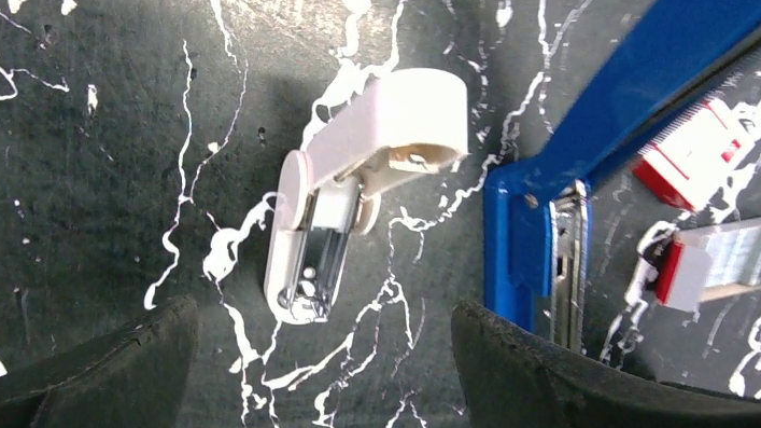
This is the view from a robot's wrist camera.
the small white gadget lateral position vs fingertips: 1.0 centimetres right
L/R of the red-and-white box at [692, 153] w.r.t. gripper: right
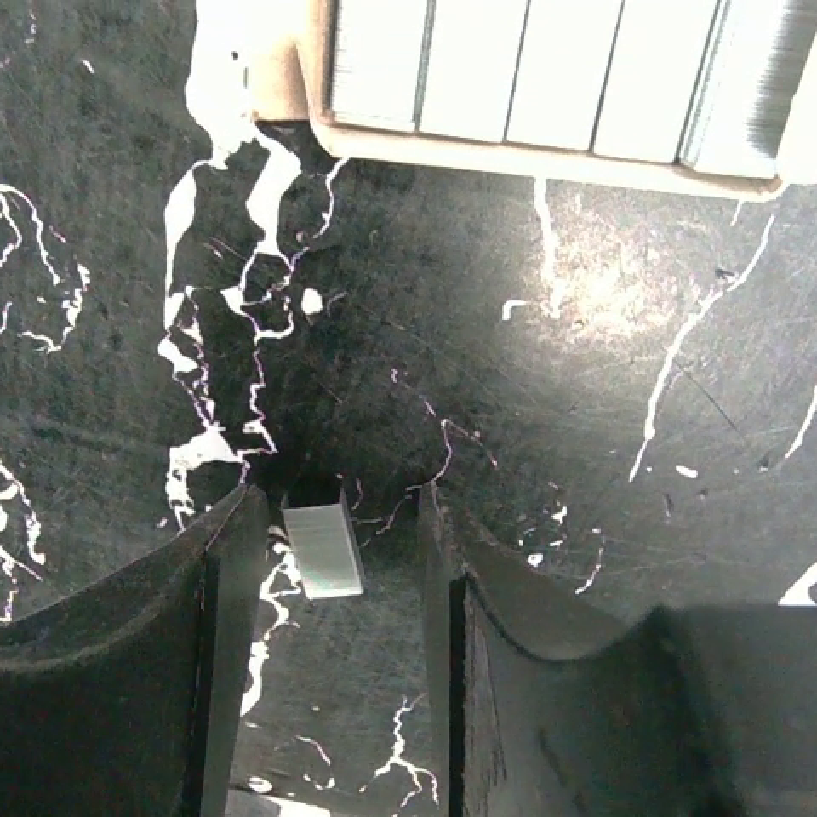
the staples lateral position vs fingertips: 3.4 centimetres right
